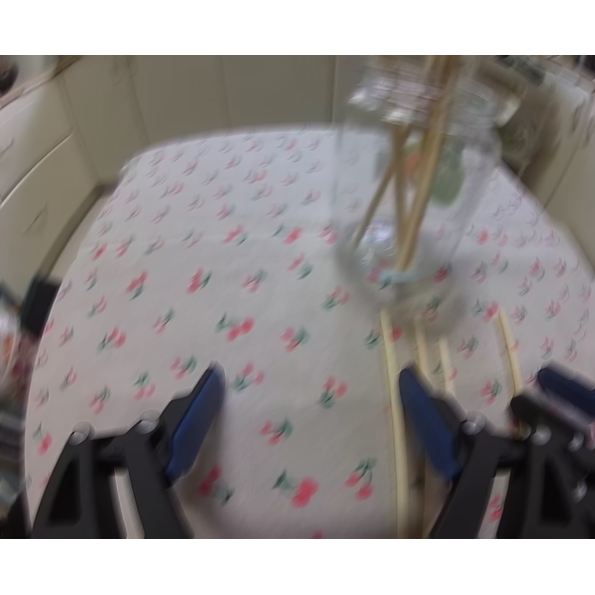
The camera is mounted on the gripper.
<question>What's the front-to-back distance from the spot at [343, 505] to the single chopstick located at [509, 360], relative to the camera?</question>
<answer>Close to 0.034 meters.</answer>
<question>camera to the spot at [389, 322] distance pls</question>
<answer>Roughly 0.142 meters from the viewpoint.</answer>
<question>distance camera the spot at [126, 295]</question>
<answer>The spot at [126, 295] sits about 0.153 meters away.</answer>
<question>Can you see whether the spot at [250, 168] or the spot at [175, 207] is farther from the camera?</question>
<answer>The spot at [250, 168] lies farther out.</answer>
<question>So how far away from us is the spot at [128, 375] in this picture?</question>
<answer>Estimated at 0.122 meters.</answer>
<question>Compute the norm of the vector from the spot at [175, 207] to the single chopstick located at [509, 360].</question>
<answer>It comes to 0.277 meters.</answer>
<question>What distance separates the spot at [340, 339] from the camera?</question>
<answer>0.137 meters or so.</answer>
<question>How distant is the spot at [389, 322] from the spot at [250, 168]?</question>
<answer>0.195 meters</answer>
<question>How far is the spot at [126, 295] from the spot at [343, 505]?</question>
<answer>Straight line: 0.175 meters.</answer>
